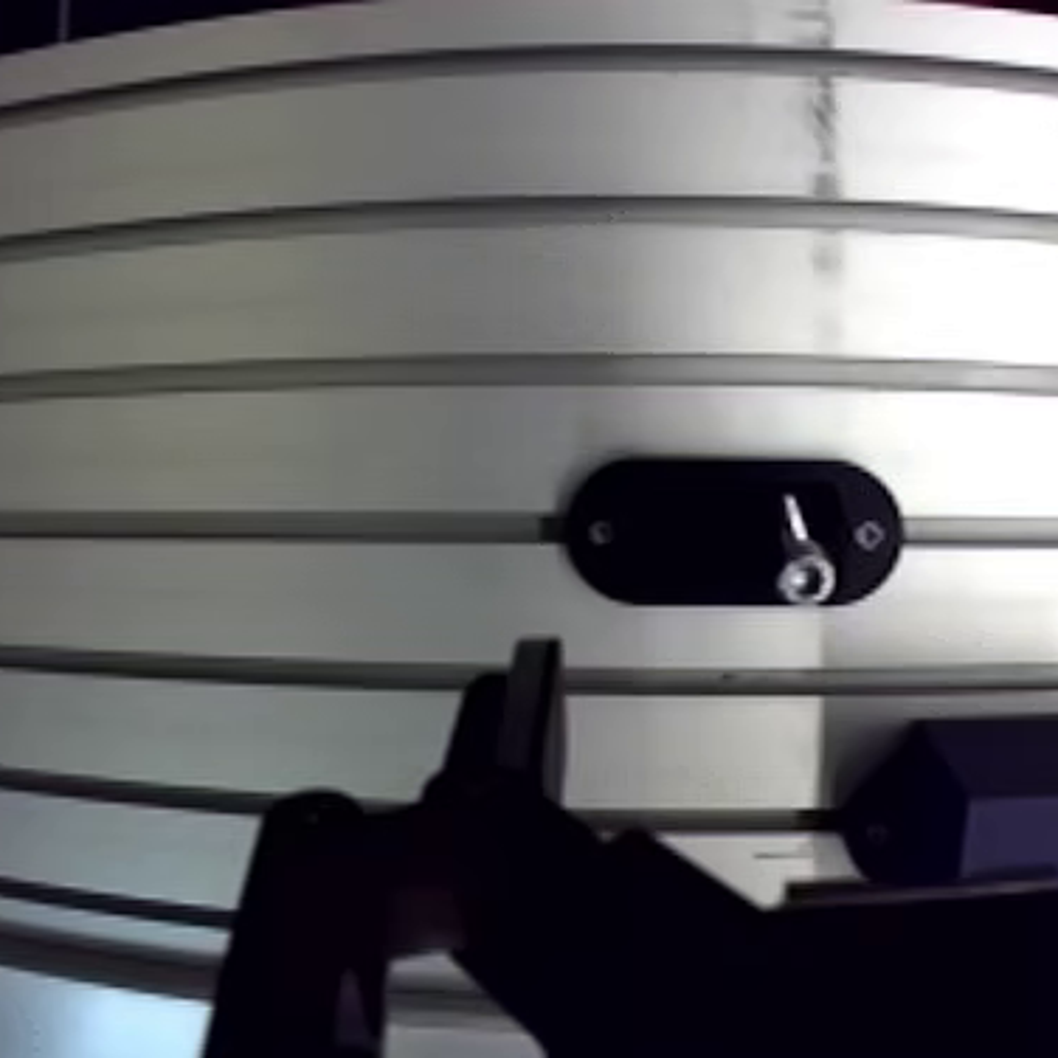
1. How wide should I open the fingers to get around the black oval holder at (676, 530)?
0.045 m
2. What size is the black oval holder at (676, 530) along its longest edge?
0.109 m
